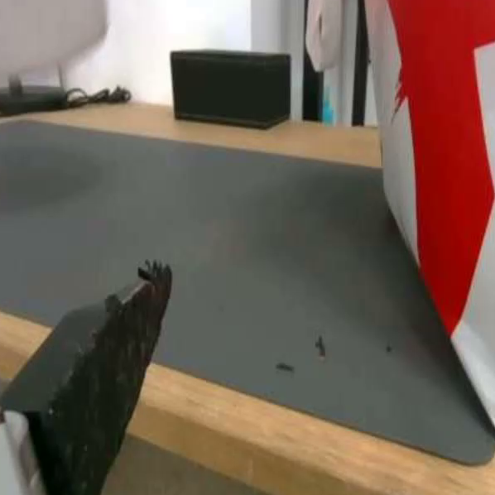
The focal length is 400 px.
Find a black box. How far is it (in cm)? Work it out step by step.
Pixel: (221, 87)
Edges: (173, 85), (289, 92)
Size in pixels = sqrt((289 - 173)^2 + (92 - 85)^2) = 116 px
True size: about 22.6 cm
Distance = focal length * true size / size in pixels = 400 * 22.6 / 116 = 77.9 cm
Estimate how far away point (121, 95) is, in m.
0.926
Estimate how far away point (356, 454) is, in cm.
19.8
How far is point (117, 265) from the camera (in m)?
0.346
